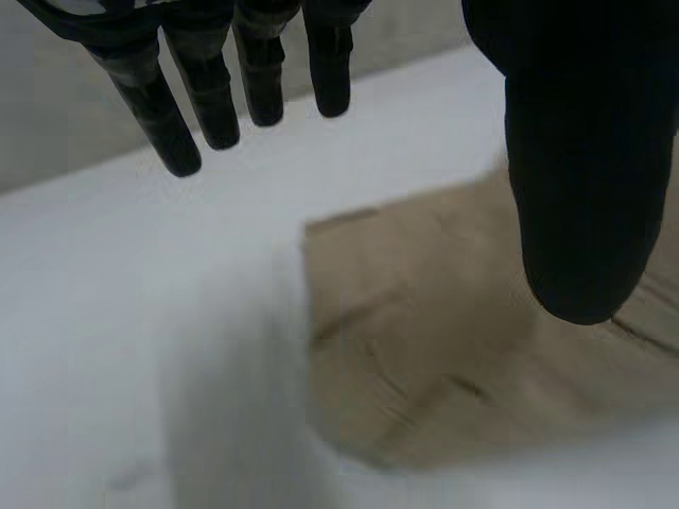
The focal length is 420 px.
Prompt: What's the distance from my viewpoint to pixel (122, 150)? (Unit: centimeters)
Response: 64.6

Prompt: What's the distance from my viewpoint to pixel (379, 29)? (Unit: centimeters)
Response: 73.5

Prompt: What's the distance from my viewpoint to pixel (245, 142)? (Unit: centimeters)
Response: 61.3

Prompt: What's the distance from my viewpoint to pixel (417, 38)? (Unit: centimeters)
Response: 77.6

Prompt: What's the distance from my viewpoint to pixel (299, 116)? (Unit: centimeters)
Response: 66.2

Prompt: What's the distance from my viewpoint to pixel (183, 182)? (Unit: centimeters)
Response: 55.4

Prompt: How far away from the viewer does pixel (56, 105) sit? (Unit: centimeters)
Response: 58.5

